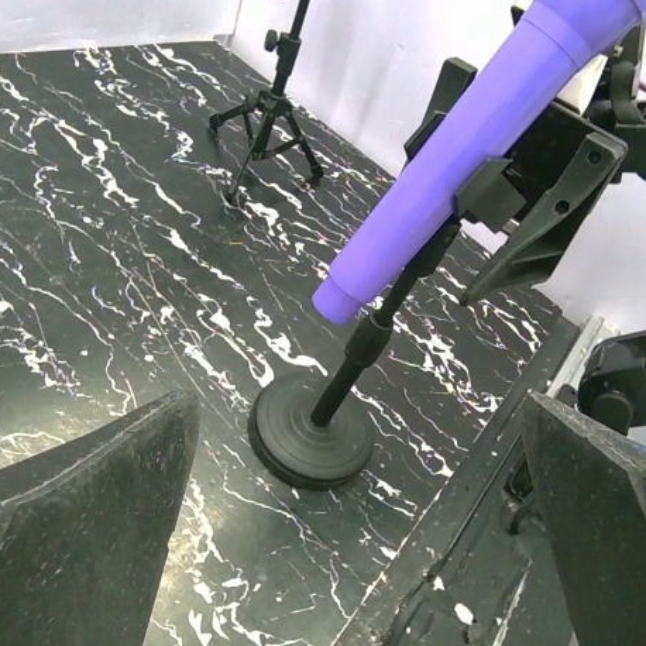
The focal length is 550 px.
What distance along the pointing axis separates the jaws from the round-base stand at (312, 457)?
The round-base stand is 13.0 centimetres ahead.
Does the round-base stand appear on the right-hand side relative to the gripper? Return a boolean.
false
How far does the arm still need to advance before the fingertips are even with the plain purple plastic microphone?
Roughly 16.6 centimetres ahead of the tips.
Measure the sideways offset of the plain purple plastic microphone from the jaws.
About 8.5 centimetres right.
